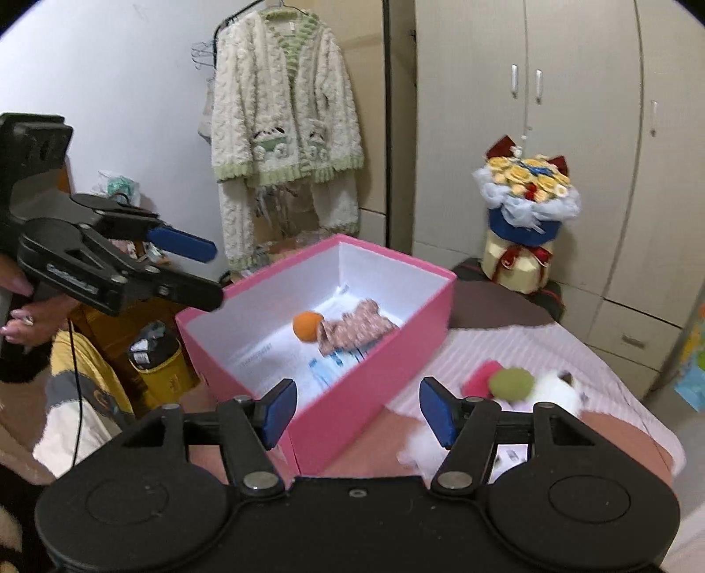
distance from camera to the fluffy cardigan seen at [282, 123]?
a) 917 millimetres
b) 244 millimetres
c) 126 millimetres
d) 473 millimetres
a
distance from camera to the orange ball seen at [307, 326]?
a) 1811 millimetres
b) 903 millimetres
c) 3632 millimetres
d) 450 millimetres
d
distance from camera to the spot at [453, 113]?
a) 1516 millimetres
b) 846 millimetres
b
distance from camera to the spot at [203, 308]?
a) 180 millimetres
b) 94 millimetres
a
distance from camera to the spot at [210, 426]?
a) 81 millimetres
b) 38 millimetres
a
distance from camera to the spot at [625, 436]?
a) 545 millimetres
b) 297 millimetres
b
